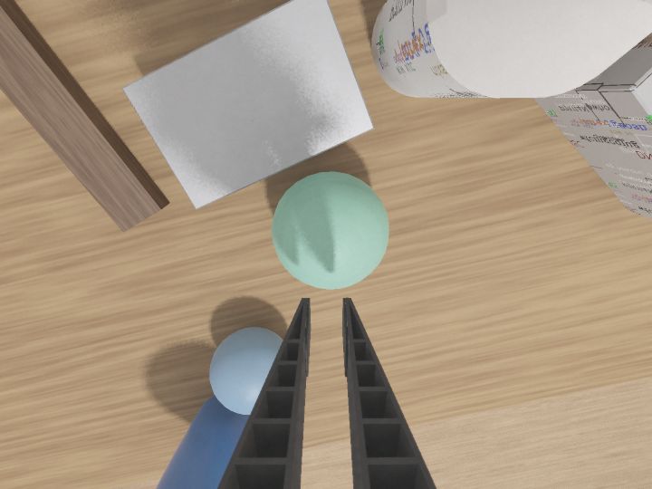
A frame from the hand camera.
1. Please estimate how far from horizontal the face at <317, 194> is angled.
~56°.
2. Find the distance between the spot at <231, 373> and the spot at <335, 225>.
~11.9 cm.
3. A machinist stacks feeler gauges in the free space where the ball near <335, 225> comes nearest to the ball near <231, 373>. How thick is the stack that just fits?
~5.4 cm.
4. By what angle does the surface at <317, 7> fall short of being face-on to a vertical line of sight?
~0°.
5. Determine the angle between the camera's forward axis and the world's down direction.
~23°.
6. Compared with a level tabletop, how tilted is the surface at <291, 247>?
~39°.
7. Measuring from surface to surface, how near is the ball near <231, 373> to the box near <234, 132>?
~9.0 cm.
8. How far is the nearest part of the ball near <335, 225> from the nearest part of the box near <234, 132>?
~0.9 cm.
